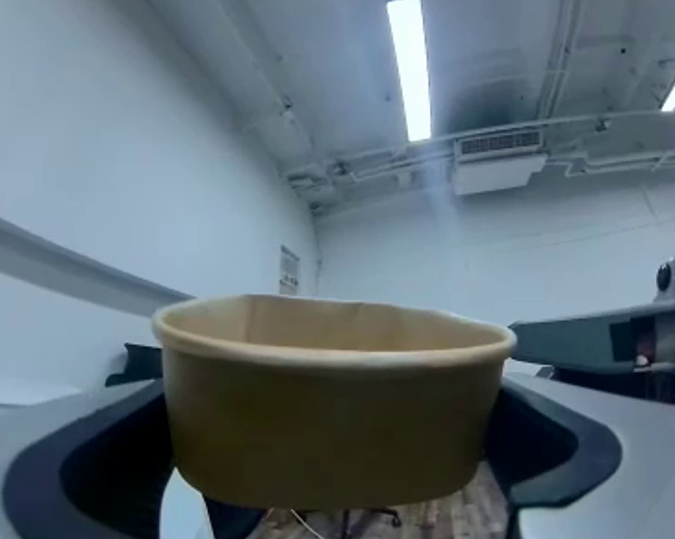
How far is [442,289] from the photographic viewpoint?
301.8cm

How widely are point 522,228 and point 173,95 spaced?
356.7cm

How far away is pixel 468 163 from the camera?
2534 mm

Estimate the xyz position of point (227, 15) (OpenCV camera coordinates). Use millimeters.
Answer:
(-695, -1584, 1279)

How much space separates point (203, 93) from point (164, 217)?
107.1cm

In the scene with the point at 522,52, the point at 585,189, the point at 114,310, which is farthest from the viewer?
the point at 585,189

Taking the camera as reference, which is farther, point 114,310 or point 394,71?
point 394,71

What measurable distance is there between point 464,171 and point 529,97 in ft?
3.484

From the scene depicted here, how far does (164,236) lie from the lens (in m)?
1.392

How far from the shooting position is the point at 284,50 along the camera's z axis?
179.1cm

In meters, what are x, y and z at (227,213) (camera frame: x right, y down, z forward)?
(-0.819, -0.406, 1.959)

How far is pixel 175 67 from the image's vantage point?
1.441m

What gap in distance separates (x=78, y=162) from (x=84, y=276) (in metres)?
0.532

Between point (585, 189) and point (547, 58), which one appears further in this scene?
point (585, 189)

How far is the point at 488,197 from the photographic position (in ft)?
10.066

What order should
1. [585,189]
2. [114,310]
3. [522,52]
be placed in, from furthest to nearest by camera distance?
1. [585,189]
2. [522,52]
3. [114,310]

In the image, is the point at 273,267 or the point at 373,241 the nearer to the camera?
the point at 273,267

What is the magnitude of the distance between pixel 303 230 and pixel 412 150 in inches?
61.50

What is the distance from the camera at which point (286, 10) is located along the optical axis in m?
1.477

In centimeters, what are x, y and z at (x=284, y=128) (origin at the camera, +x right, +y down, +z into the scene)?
(-49.7, -132.1, 240.3)

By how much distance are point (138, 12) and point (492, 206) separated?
12.304ft

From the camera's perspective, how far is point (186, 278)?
1.529 meters

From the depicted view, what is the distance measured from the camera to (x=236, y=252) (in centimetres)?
203.2
